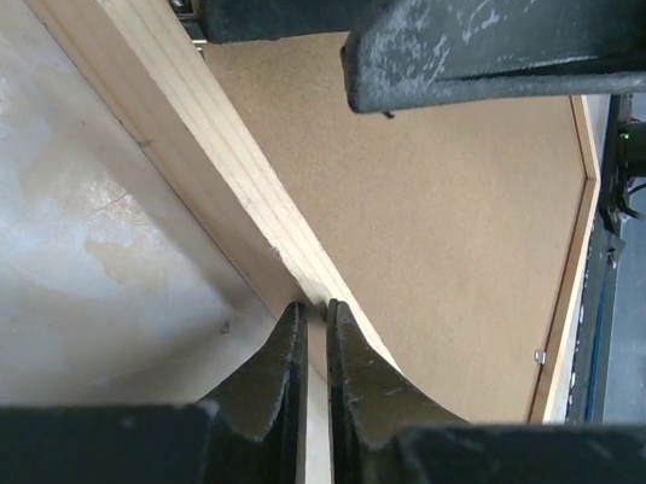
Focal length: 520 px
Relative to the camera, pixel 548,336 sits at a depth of 380 millimeters.
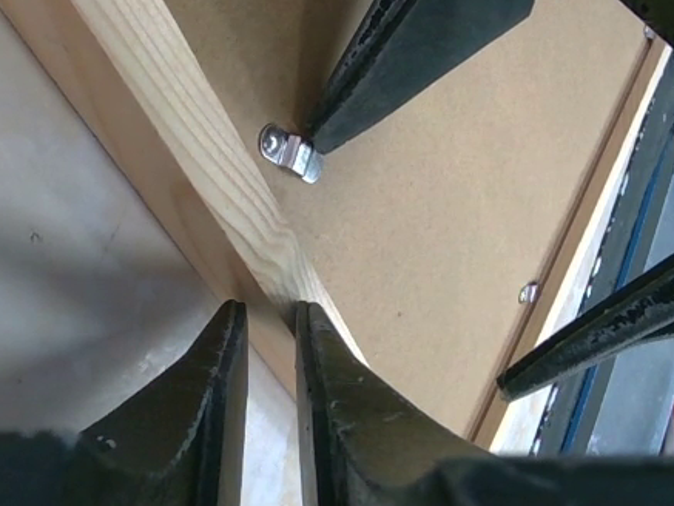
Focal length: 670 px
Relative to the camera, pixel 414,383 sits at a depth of 236 millimeters.
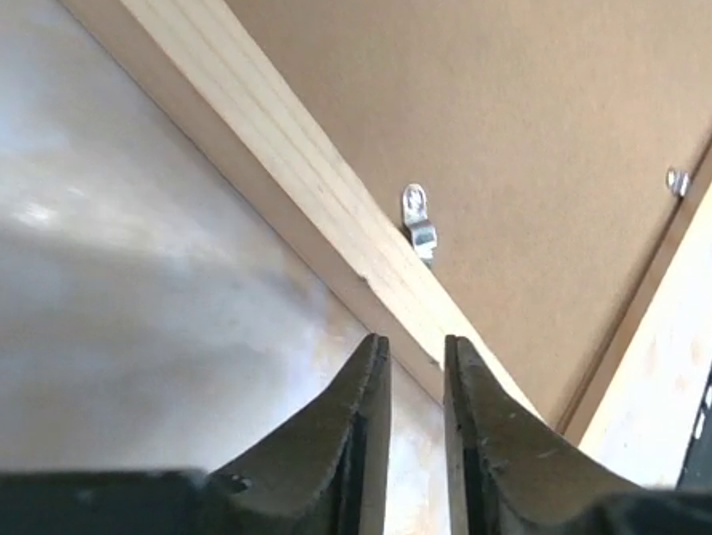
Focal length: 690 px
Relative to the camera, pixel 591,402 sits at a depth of 243 millimeters.
